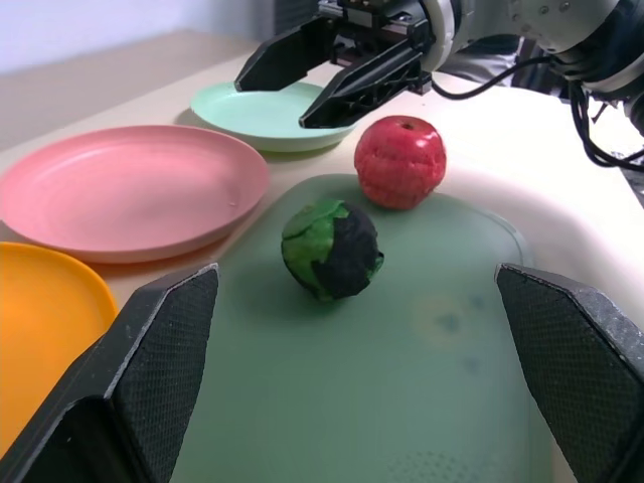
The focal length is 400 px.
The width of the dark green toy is 58 mm.
